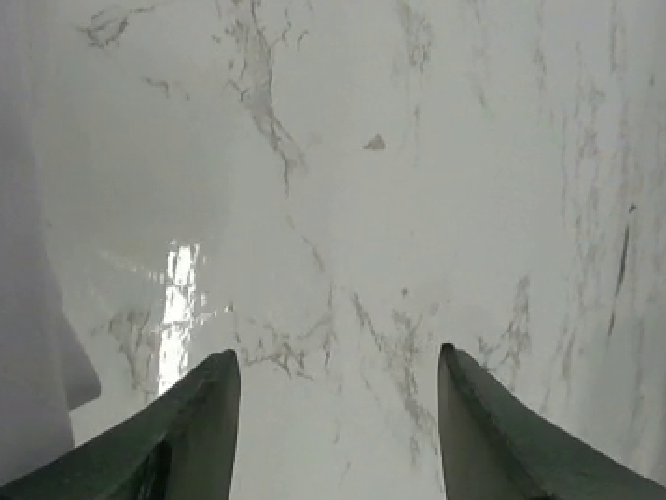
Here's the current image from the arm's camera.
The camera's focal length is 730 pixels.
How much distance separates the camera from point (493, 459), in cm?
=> ~9.0 cm
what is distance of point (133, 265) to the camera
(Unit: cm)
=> ~18.8 cm
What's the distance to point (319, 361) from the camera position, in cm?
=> ~25.3 cm
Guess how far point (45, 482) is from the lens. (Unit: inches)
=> ~3.2 in
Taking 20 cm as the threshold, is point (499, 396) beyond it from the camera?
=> Nope
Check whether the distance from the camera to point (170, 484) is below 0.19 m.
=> Yep
